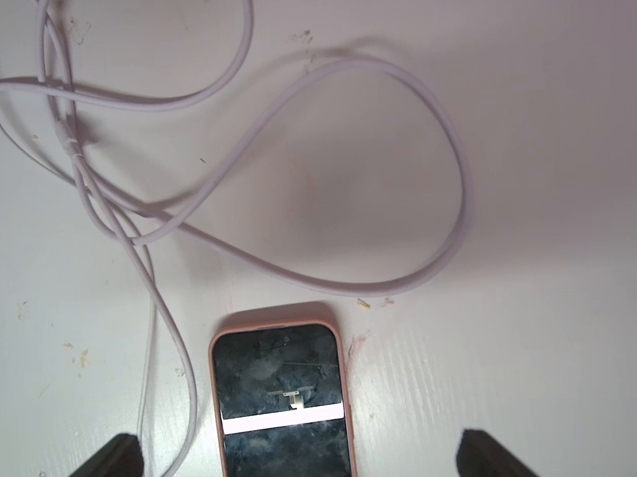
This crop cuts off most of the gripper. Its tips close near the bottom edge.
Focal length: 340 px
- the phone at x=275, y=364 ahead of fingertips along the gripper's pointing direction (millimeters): 83
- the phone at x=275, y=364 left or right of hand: left
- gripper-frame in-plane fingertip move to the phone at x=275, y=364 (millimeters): left: 12, down: 45
